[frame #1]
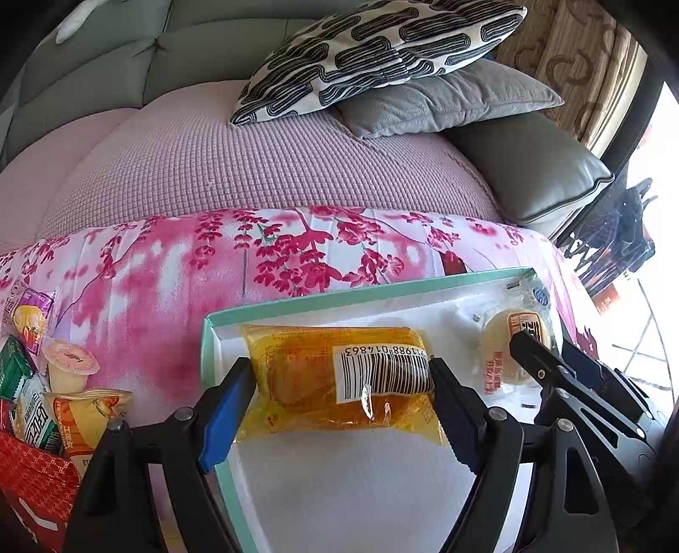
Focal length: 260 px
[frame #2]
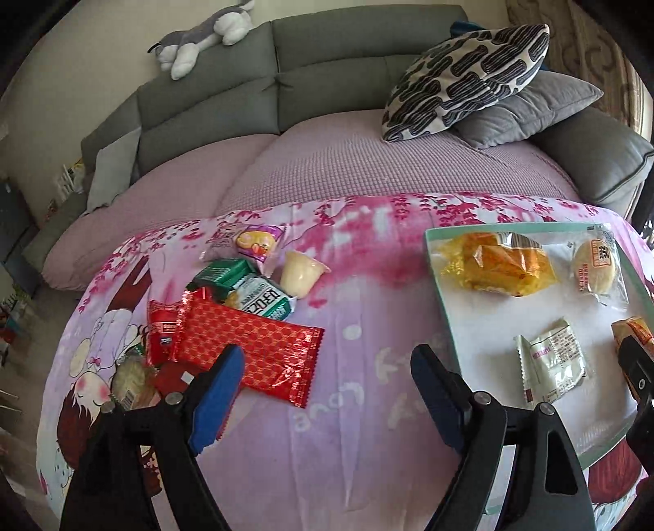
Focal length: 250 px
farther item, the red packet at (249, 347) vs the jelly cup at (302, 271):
The jelly cup.
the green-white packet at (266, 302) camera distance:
20 cm.
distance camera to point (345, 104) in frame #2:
67 cm.
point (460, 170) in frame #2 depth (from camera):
32 cm.
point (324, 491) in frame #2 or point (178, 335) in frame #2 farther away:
Point (178, 335) in frame #2.
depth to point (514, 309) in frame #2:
17 cm.
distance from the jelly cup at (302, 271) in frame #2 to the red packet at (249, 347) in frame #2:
8 cm.
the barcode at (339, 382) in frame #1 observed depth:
9 cm.
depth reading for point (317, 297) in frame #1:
15 cm.
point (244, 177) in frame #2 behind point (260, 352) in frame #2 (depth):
29 cm.
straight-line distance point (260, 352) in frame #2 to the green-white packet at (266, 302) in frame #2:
5 cm.
